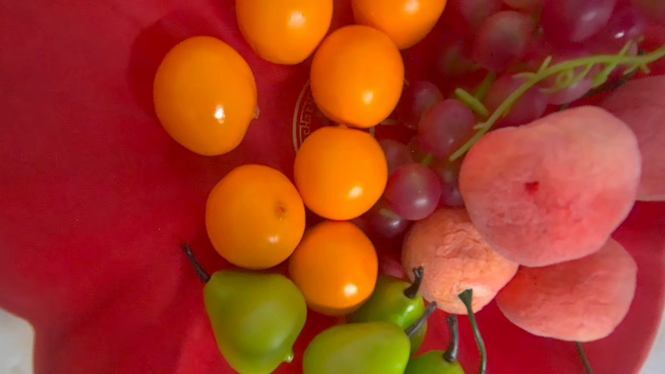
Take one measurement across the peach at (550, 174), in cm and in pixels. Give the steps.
Physical size ≈ 4.0 cm
Edge pixels: (535, 121), (574, 258)
Size in the image = √((574 − 535)² + (258 − 121)²) = 142 px
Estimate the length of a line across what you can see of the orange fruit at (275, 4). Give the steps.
Physical size ≈ 3.2 cm
Edge pixels: (236, 4), (332, 4)
Size in the image = 332 − 236 = 96 px
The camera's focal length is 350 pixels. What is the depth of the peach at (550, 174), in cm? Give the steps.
Distance = focal length × physical size / size in the image = 350 × 4.0 / 142 = 9.9 cm
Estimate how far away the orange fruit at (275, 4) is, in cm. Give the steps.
Distance = focal length × physical size / size in the image = 350 × 3.2 / 96 = 11.7 cm
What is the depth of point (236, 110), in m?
0.108
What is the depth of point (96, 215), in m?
0.095
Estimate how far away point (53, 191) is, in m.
0.087
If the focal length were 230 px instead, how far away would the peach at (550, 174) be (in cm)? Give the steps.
Distance = focal length × physical size / size in the image = 230 × 4.0 / 142 = 6.5 cm
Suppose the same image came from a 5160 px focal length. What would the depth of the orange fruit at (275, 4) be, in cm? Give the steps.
Distance = focal length × physical size / size in the image = 5160 × 3.2 / 96 = 172.0 cm
